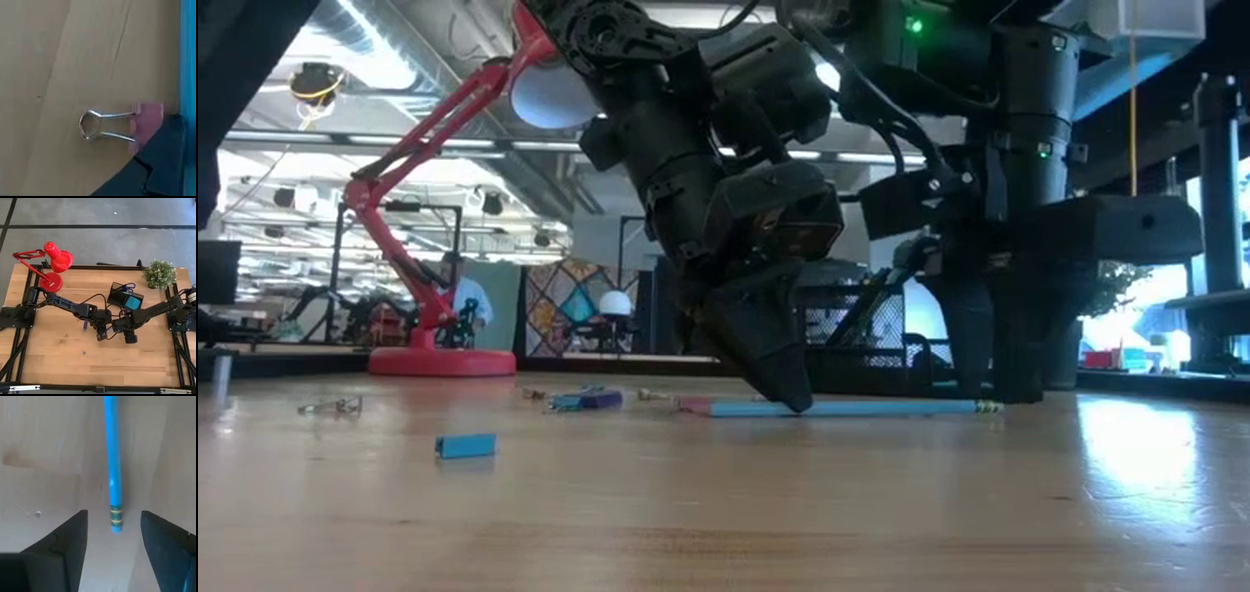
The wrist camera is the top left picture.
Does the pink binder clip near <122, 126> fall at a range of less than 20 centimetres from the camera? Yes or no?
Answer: Yes.
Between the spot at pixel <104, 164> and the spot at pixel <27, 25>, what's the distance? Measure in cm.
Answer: 4.5 centimetres.
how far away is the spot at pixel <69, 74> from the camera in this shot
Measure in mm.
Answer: 99 millimetres.
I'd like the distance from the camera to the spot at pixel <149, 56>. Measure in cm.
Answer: 10.2 centimetres.
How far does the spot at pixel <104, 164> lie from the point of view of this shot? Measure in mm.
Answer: 100 millimetres.
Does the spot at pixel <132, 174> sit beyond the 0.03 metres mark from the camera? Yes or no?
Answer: Yes.
